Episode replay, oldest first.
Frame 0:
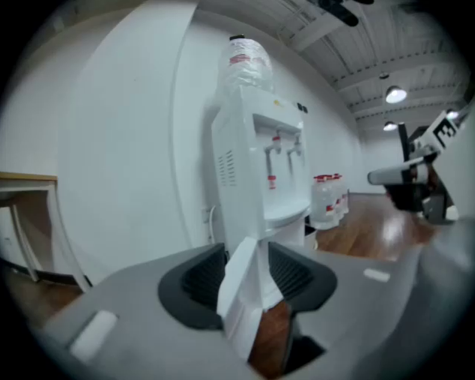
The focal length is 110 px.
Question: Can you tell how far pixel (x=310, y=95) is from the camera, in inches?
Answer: 45.3

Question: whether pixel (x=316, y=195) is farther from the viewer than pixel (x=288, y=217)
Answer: Yes

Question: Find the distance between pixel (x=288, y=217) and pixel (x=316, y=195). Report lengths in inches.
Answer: 32.6

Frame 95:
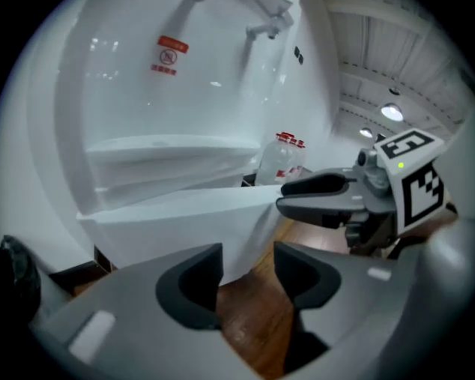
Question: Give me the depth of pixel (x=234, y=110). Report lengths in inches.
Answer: 6.1

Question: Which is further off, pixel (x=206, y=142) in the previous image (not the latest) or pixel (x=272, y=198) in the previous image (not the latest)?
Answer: pixel (x=206, y=142) in the previous image (not the latest)

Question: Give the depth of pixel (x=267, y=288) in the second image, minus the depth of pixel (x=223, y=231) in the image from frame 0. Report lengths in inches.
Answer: -13.5

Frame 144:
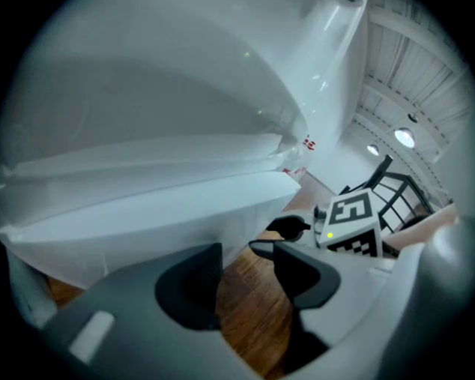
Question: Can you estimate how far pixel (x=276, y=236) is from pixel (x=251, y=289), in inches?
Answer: 11.5

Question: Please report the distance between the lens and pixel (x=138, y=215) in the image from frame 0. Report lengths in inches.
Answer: 11.5

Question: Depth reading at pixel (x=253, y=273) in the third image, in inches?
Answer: 14.3

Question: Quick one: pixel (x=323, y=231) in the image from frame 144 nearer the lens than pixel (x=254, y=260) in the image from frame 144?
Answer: Yes

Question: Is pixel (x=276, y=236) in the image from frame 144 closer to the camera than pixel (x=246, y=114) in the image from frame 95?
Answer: No

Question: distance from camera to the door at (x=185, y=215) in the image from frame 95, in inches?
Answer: 4.5

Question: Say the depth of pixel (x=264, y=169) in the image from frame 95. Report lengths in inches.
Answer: 34.2

